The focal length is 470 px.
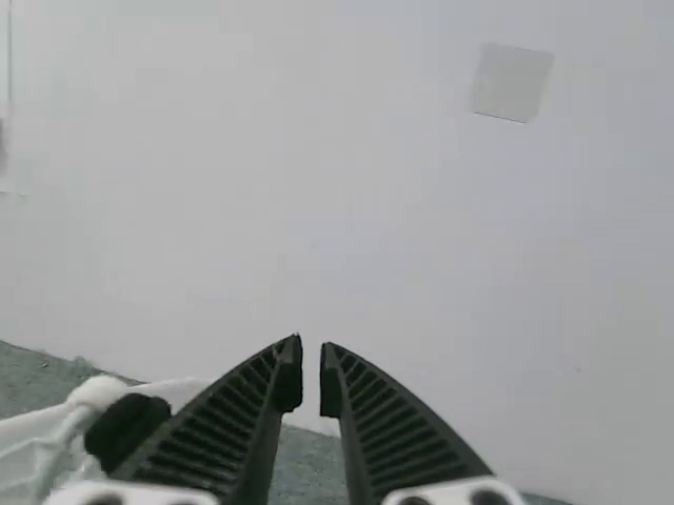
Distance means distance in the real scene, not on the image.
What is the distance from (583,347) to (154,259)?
1.535 ft

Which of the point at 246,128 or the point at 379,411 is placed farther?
the point at 246,128

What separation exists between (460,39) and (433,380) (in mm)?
343

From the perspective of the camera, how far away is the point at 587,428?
0.490 m

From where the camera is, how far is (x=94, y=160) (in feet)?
1.769

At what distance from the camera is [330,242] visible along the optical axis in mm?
499

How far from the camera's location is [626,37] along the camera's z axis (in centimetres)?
41.2

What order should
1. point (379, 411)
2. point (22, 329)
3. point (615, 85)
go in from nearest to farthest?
1. point (379, 411)
2. point (615, 85)
3. point (22, 329)

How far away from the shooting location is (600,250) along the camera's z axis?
17.74 inches

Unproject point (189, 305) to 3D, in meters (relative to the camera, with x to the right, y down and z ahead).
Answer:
(-0.181, 0.061, 0.550)

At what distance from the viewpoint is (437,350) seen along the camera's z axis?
505 millimetres

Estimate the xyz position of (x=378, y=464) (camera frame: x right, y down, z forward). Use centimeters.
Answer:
(0.6, 3.7, 8.4)

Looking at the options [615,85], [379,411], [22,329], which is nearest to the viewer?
[379,411]

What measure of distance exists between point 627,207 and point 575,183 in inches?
2.04

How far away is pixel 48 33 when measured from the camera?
1.735 ft

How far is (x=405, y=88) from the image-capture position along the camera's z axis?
44.7 cm

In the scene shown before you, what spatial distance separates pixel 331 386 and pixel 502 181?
0.383 meters

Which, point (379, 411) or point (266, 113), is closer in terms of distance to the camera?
point (379, 411)

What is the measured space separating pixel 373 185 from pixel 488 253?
0.434ft

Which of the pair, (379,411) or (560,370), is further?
(560,370)

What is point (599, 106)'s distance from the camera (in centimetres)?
42.8

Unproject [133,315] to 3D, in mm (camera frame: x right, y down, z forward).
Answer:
(-252, 74, 567)

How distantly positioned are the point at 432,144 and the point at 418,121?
0.025m
